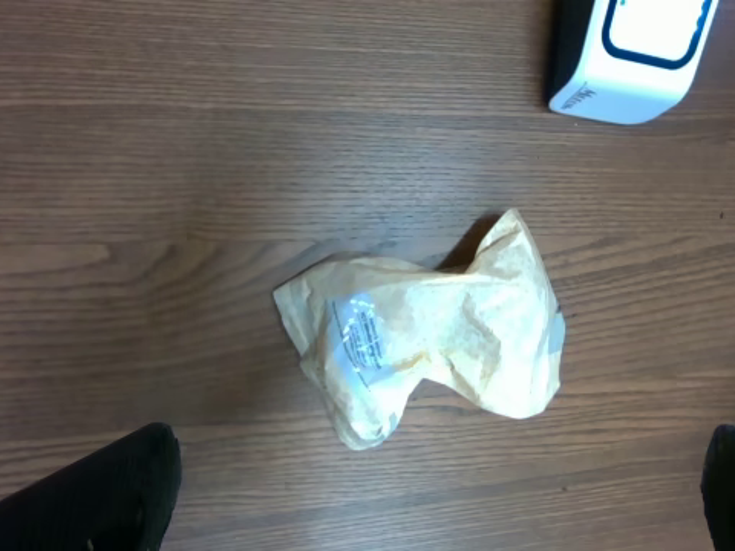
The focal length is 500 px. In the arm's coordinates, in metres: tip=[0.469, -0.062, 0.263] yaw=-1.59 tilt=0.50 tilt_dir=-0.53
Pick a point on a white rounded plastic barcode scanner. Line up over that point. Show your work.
White rounded plastic barcode scanner: at (631, 40)
Where the gripper would land: (339, 319)
Error right in the picture ≈ 0.184 m
Error up in the picture ≈ 0.185 m
Picture right, in the arm's axes = (cos(yaw), sin(yaw)) = (cos(-1.59), sin(-1.59)) = (-0.019, -1.000)
Picture up, in the arm's axes = (-sin(yaw), cos(yaw)) = (1.000, -0.019)
Move = error right · picture right + error up · picture up = 0.184 · (-0.019, -1.000) + 0.185 · (1.000, -0.019) = (0.182, -0.188) m
Goal = tip + move = (0.469, -0.062) + (0.182, -0.188) = (0.651, -0.250) m
Distance to move = √(0.182² + (-0.188)²) = 0.262 m
Lined up to begin with (within 0.02 m)? 0.262 ≥ 0.02, so no
